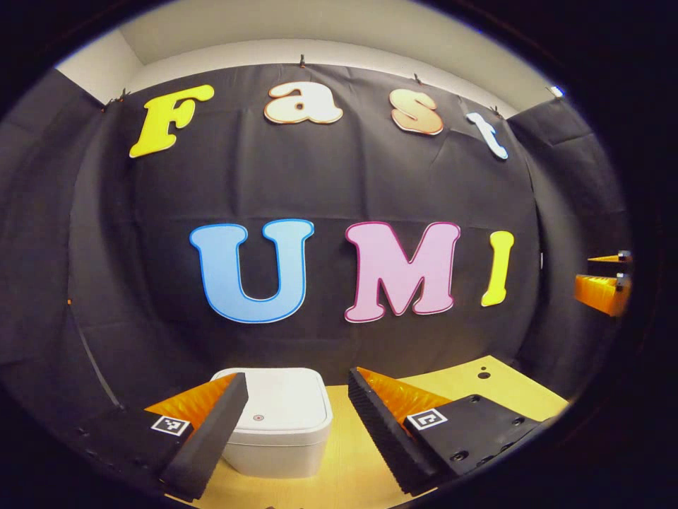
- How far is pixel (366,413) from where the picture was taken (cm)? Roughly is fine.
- ~10 centimeters
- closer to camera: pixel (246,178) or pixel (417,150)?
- Pixel (246,178)
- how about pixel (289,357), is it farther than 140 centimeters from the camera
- No
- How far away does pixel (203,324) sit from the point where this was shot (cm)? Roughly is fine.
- ~54 centimeters
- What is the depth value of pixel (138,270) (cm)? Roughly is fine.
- ~48 centimeters
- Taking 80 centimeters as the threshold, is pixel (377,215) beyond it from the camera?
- No
